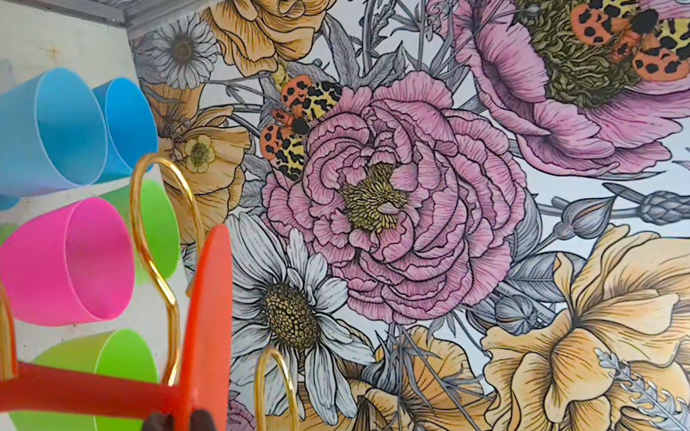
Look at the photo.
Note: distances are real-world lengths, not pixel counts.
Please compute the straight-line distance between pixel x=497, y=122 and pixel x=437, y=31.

I'd say 14.2 cm.

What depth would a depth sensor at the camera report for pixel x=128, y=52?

Maybe 74.8 cm.

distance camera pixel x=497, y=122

The camera is 79.5 cm from pixel x=497, y=122.

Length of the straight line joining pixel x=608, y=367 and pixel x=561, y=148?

My estimate is 27.3 cm.

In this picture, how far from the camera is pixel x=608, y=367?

I'd say 84.1 cm.

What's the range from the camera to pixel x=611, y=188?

It's about 79.7 cm away.

